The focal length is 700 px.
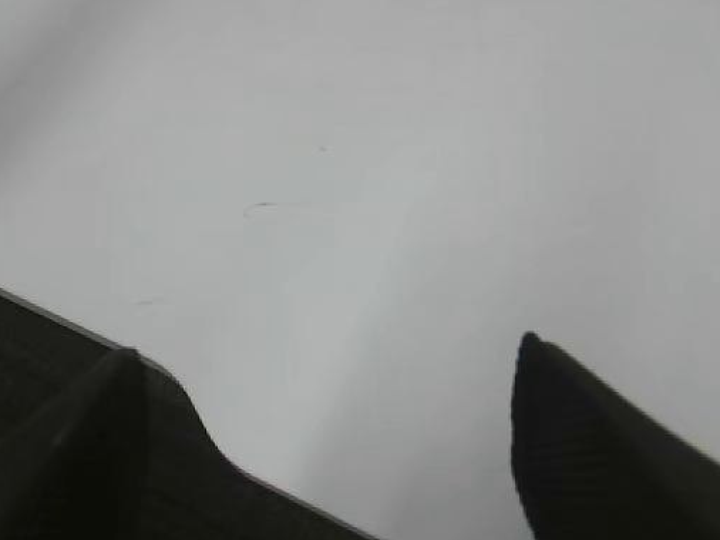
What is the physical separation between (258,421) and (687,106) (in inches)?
11.15

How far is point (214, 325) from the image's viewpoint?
0.320 metres

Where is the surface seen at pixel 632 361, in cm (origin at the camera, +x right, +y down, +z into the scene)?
(12.1, 4.0, 31.8)

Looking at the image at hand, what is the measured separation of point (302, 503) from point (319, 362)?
0.059 metres

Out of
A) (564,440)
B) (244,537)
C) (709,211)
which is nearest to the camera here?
(564,440)

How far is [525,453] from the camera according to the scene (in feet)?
0.389

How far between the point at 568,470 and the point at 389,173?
0.271 m

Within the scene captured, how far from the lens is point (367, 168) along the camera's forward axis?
36.2cm

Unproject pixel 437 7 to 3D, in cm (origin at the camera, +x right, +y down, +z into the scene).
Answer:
(4.7, -15.7, 41.8)

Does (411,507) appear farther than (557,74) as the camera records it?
No

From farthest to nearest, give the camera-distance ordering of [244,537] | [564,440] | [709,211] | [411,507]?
[244,537], [709,211], [411,507], [564,440]

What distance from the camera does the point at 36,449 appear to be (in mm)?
84

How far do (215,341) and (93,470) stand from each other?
0.740 feet

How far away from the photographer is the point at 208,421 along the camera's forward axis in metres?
0.301

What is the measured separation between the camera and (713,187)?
1.188 ft

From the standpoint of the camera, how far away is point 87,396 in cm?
9.6

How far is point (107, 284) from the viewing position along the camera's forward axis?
12.92 inches

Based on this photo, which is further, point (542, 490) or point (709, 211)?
point (709, 211)

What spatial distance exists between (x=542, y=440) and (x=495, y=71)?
0.319 metres

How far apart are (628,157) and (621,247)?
0.181 ft

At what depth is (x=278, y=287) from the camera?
330mm

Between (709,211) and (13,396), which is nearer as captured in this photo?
(709,211)

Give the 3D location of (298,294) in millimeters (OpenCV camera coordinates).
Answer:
(-29, 11, 329)
